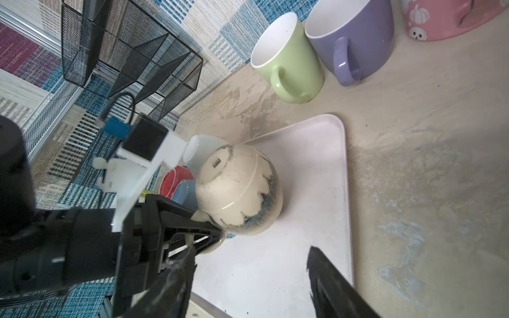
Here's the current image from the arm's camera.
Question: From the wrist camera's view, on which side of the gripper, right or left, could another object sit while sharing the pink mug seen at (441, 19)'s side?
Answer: right

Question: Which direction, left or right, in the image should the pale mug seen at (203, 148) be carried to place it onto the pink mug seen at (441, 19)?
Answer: right

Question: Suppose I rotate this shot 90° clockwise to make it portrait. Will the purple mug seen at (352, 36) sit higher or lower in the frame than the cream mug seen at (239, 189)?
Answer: lower

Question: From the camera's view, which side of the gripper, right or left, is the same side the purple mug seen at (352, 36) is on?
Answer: right

